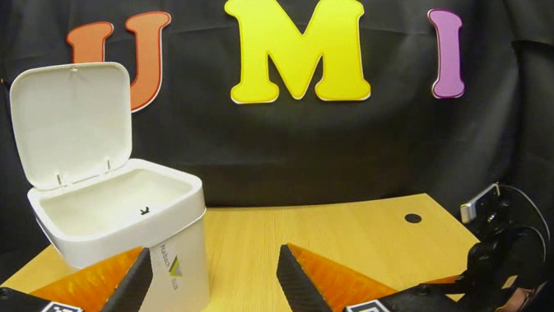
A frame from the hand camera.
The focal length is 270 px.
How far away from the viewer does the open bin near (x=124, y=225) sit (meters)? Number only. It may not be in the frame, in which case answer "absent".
0.213
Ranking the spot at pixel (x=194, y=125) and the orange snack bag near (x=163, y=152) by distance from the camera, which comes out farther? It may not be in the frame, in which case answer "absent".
absent
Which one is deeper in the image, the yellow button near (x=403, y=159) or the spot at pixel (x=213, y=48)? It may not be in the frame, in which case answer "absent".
absent
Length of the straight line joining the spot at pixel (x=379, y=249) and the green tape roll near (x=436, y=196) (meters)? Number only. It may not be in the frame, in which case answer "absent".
absent
